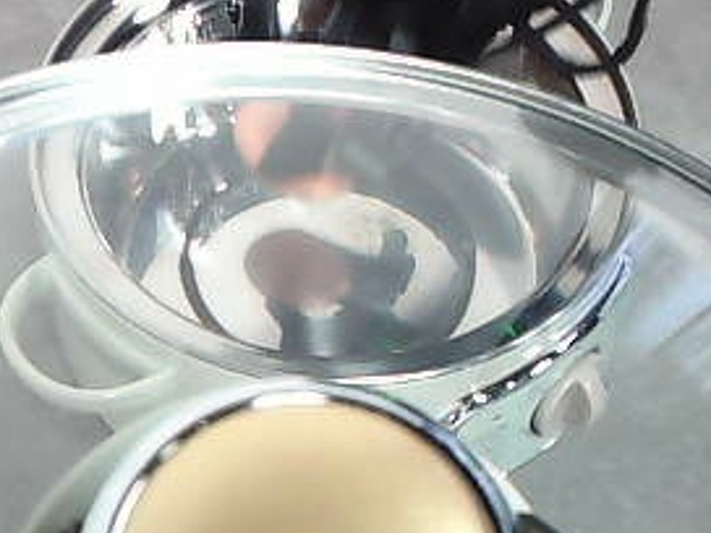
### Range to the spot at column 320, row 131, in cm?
23

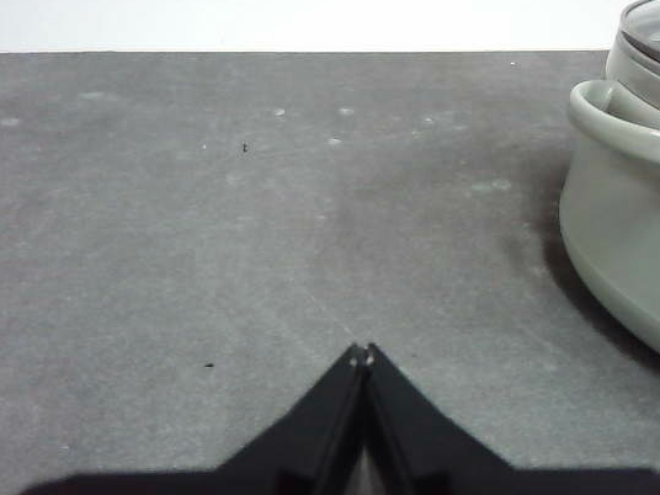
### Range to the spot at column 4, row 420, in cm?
25

